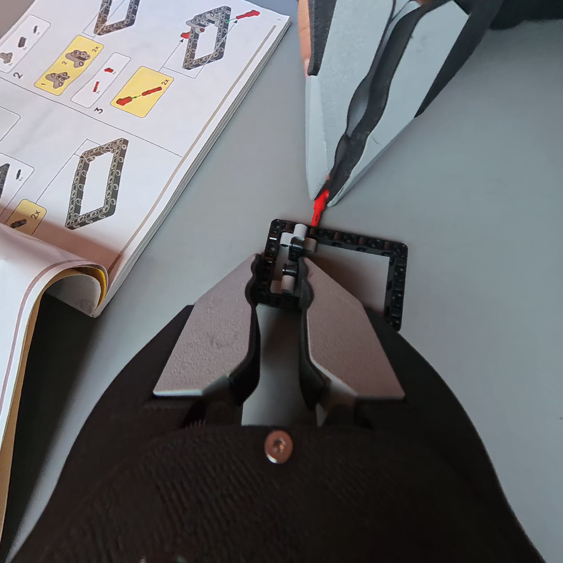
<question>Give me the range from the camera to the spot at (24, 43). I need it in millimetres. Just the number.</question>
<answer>187</answer>
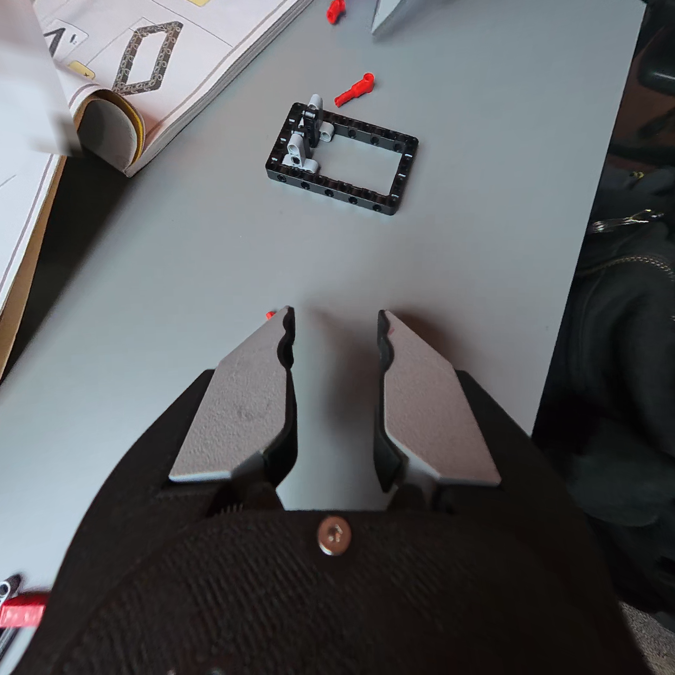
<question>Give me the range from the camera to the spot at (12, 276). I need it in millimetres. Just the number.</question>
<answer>141</answer>
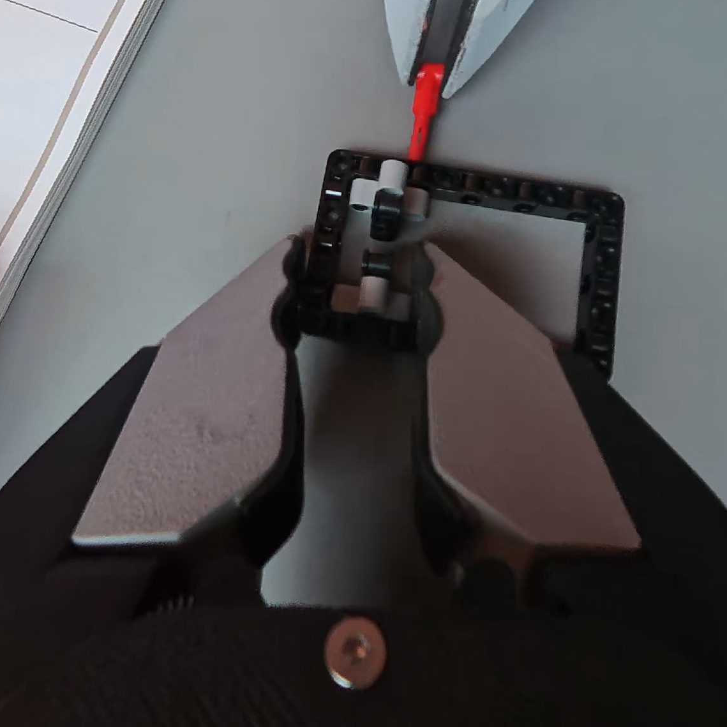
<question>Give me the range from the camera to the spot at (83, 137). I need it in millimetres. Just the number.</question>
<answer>148</answer>
